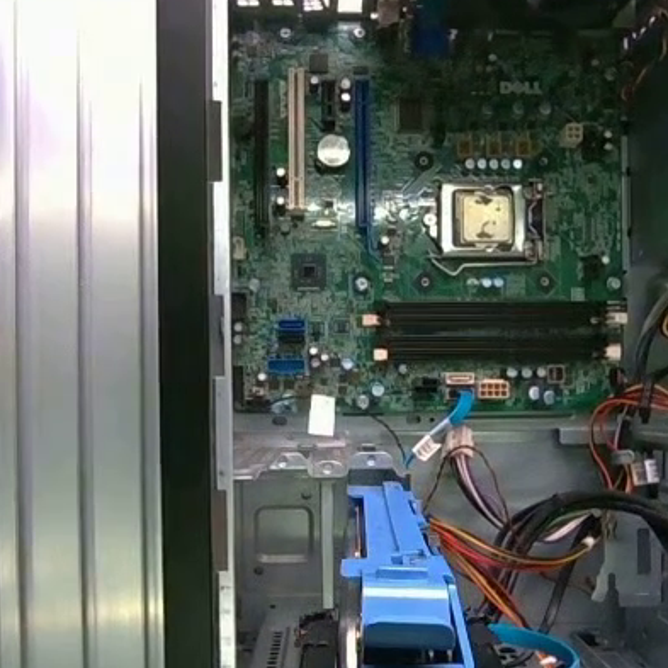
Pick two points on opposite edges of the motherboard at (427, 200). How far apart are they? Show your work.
Actual size ≈ 23.8 cm
Endpoints: (426, 12), (429, 410)
Size in pixels = sqrt((429 - 426)^2 + (410 - 12)^2) = 398 px
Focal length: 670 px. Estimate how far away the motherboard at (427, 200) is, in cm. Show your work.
Depth = focal length * actual size / size in pixels = 670 * 23.8 / 398 = 40.1 cm
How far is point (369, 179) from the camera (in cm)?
41.5
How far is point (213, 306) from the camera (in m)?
0.262
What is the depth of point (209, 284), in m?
0.260
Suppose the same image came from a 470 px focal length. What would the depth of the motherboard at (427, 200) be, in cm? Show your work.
Depth = focal length * actual size / size in pixels = 470 * 23.8 / 398 = 28.1 cm
